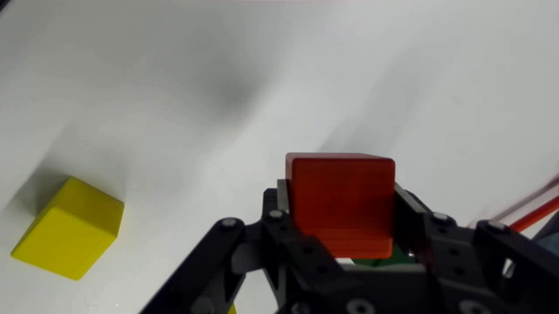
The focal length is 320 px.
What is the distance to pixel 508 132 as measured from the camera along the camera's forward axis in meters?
0.421

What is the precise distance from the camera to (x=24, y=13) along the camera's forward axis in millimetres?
212

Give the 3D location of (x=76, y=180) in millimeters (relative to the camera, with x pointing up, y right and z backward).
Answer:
(-18, -165, -260)

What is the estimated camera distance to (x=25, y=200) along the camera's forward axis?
25.8 cm

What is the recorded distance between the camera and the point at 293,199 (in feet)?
0.511

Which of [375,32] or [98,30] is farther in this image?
[375,32]

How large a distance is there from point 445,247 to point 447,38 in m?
0.302

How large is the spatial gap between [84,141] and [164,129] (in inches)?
2.40

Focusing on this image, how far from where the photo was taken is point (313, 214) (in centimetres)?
15.5

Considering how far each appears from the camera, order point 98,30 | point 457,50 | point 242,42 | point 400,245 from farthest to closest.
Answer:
point 457,50, point 242,42, point 98,30, point 400,245

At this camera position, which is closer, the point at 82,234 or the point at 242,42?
the point at 82,234

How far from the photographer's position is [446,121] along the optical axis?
0.376 meters

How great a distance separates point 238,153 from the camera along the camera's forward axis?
0.302m

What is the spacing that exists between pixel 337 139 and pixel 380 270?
24.2 cm

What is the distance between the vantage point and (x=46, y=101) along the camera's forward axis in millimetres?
235

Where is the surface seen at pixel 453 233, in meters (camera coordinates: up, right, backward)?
(-0.026, 0.060, -0.112)

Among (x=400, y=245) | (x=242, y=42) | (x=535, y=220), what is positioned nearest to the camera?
(x=400, y=245)

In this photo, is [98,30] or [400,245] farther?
[98,30]

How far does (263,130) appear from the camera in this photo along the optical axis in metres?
0.301

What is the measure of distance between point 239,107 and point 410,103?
0.189 meters

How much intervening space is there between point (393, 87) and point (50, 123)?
1.008 feet

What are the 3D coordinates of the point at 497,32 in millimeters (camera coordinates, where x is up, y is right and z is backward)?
(138, 237, -350)

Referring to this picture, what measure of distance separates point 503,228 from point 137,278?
0.315 meters
